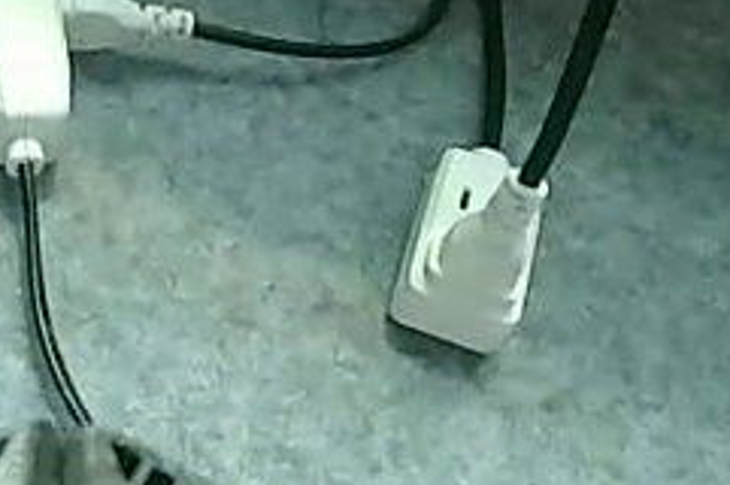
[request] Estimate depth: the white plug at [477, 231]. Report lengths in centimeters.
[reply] Looks like 33.4 cm.
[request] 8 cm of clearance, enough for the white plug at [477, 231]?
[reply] Yep.
